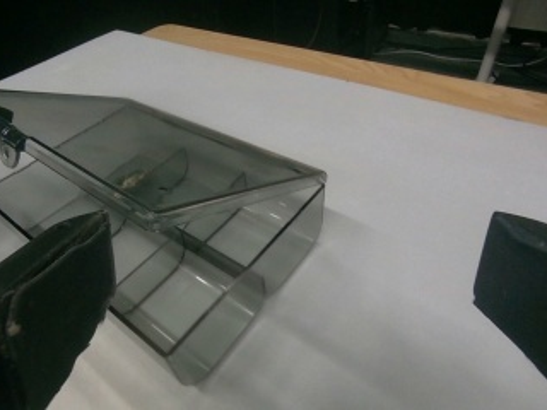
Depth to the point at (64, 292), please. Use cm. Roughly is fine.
6 centimeters
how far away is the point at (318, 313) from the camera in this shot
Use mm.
203 millimeters
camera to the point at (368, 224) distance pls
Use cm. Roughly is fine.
25 centimeters
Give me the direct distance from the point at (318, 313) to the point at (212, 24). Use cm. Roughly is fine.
144 centimeters
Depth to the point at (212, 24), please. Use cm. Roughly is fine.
140 centimeters
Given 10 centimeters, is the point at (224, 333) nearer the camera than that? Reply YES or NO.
NO
